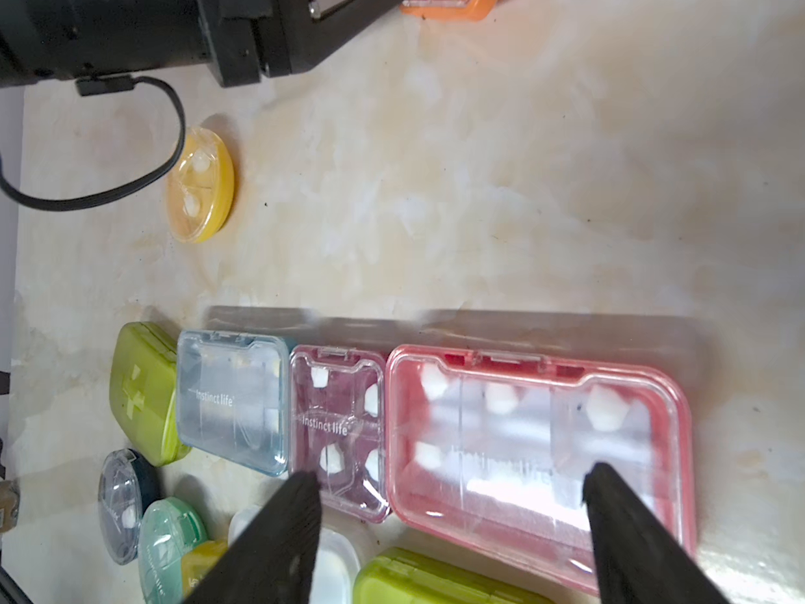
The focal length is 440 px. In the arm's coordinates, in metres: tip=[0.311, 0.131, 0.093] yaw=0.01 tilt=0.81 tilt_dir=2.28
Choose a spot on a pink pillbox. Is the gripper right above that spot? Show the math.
Pink pillbox: pixel (537, 450)
Where the gripper would land: (568, 429)
Error right in the image ≈ -0.012 m
Error up in the image ≈ -0.009 m
Image right, in the arm's axes = (cos(yaw), sin(yaw)) = (cos(0.01), sin(0.01)) = (1.000, 0.010)
Image up, in the arm's axes = (-sin(yaw), cos(yaw)) = (-0.010, 1.000)
Move = error right · image right + error up · image up = -0.012 · (1.000, 0.010) + (-0.009) · (-0.010, 1.000) = (-0.012, -0.009) m
New position = tip + move = (0.311, 0.131) + (-0.012, -0.009) = (0.299, 0.122) m
Distance to move = √((-0.012)² + (-0.009)²) = 0.015 m
Lined up (within 0.02 m)? 0.015 < 0.02, so yes
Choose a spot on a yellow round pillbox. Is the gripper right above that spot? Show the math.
Yellow round pillbox: pixel (201, 186)
Where the gripper would land: (568, 429)
Error right in the image ≈ -0.258 m
Error up in the image ≈ 0.115 m
Image right, in the arm's axes = (cos(yaw), sin(yaw)) = (cos(0.01), sin(0.01)) = (1.000, 0.010)
Image up, in the arm's axes = (-sin(yaw), cos(yaw)) = (-0.010, 1.000)
Move = error right · image right + error up · image up = -0.258 · (1.000, 0.010) + 0.115 · (-0.010, 1.000) = (-0.259, 0.112) m
New position = tip + move = (0.311, 0.131) + (-0.259, 0.112) = (0.052, 0.243) m
Distance to move = √((-0.259)² + 0.112²) = 0.282 m
Lined up (within 0.02 m)? 0.282 ≥ 0.02, so no
